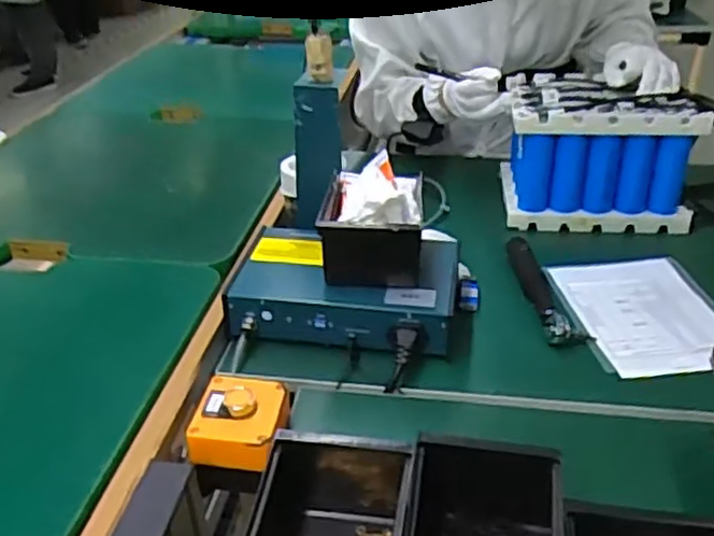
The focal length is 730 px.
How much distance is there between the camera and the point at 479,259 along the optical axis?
881 millimetres

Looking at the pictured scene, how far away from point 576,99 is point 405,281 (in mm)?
393

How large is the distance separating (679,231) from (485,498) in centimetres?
51.4

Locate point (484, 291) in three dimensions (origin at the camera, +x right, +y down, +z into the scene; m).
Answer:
(0.144, 0.026, 0.826)

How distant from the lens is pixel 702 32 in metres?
1.864

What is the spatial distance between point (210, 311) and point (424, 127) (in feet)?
1.642

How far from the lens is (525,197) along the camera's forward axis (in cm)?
97.8

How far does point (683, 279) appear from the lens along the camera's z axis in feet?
2.784

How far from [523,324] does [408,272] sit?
0.456 feet

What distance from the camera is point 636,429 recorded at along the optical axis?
645 millimetres

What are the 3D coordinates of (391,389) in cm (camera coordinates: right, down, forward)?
(3.3, 11.5, 69.4)

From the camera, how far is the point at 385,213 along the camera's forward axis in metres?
0.740

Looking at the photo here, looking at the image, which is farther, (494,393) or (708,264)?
(708,264)

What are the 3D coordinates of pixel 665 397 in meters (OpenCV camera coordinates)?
(0.283, 0.119, 0.672)

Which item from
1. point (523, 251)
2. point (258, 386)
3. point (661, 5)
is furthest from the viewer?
point (661, 5)

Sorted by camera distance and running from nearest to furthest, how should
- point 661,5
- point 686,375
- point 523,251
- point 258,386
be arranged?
point 258,386 < point 686,375 < point 523,251 < point 661,5

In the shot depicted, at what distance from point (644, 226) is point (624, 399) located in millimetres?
352

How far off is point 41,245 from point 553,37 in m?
0.821

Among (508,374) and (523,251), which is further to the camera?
(523,251)

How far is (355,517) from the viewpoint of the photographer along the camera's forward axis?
0.569 meters

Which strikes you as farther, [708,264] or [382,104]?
[382,104]

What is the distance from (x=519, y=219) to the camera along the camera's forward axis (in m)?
0.963

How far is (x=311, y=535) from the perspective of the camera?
55.7cm
